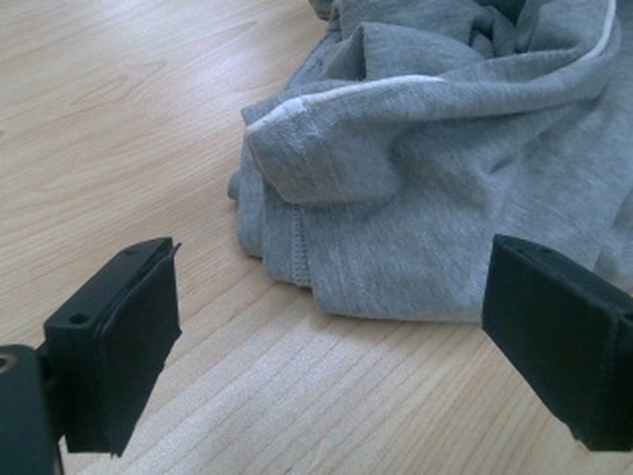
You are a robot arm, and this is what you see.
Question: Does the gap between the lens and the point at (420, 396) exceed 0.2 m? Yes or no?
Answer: no

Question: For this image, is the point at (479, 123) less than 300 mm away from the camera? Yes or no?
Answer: yes

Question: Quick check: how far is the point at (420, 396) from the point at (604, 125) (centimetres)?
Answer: approx. 14.0 cm

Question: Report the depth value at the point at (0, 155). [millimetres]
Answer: approx. 205 mm

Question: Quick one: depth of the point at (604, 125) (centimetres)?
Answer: approx. 19.2 cm

